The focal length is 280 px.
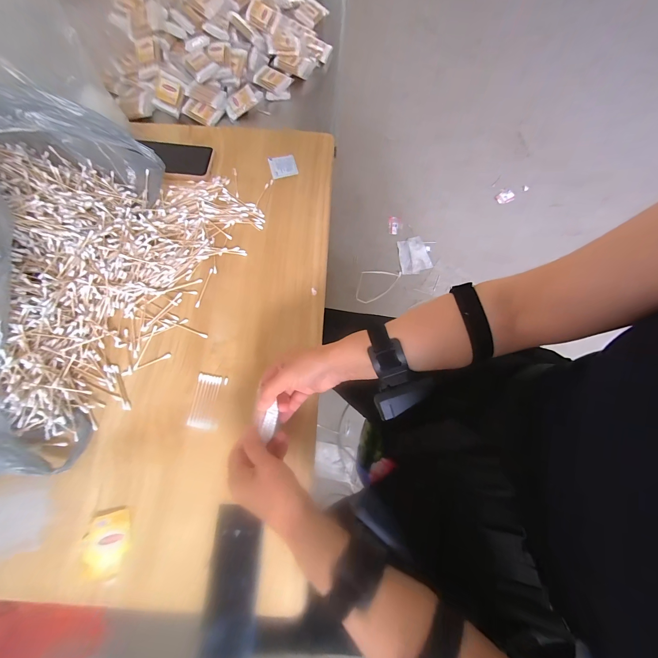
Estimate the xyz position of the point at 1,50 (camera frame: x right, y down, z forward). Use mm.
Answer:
(-481, -409, 417)

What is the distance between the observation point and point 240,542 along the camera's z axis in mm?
355

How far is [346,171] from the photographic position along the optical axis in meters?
1.215

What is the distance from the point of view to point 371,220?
116.3 cm

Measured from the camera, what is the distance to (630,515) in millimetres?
298

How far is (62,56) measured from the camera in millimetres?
460

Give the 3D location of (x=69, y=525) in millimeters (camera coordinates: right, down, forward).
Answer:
(-326, 247, 356)

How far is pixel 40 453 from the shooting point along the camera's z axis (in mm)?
375

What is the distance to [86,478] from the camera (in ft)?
1.225

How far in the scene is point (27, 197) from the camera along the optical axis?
42.6cm

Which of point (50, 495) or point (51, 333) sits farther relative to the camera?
point (51, 333)

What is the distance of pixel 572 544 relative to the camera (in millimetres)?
287

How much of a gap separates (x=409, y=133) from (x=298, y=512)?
1591 millimetres

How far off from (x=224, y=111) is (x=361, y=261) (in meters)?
0.611

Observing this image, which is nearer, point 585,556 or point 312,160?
point 585,556

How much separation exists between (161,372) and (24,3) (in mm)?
572

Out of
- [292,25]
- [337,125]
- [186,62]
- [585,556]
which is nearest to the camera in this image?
[585,556]

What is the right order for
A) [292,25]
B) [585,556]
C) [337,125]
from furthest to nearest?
[337,125] > [292,25] > [585,556]

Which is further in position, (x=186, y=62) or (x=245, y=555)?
(x=186, y=62)

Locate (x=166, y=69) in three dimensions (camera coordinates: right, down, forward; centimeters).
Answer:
(-36.8, -58.9, 64.3)

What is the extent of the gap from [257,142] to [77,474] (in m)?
0.615

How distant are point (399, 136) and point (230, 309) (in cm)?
133.2

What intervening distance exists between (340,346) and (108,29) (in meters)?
0.904
